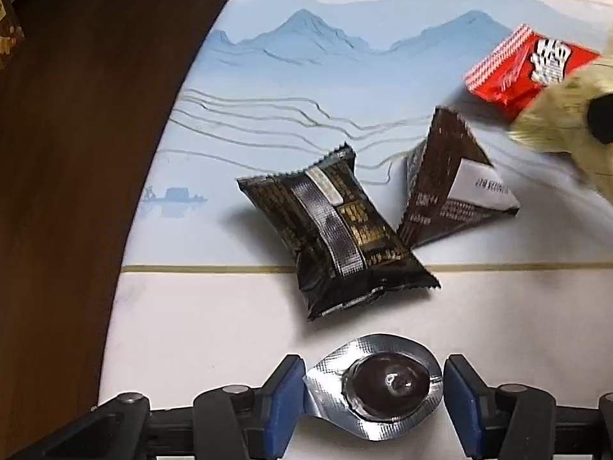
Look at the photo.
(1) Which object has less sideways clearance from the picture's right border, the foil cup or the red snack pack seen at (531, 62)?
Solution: The red snack pack
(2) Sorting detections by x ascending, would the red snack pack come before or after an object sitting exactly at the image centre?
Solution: After
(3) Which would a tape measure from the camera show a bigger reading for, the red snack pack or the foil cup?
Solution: The red snack pack
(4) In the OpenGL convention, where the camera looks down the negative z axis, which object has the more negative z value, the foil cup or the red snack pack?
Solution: The red snack pack
